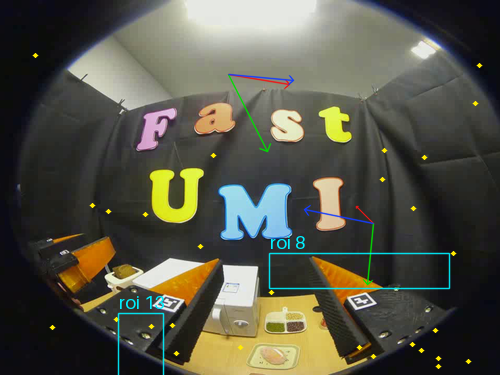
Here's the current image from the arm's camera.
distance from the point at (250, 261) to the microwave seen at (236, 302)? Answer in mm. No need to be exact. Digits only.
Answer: 447
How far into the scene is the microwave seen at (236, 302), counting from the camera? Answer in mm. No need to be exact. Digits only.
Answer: 387
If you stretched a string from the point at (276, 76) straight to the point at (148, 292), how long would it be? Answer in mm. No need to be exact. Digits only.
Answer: 2654
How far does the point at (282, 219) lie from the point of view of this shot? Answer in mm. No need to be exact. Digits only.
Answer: 861
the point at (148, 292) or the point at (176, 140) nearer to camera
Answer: point at (148, 292)
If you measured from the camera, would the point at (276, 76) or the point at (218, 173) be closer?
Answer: point at (218, 173)
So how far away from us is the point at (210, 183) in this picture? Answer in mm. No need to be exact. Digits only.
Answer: 895
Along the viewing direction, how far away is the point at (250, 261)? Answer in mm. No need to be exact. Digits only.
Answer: 827
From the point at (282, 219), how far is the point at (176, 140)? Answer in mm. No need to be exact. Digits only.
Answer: 814
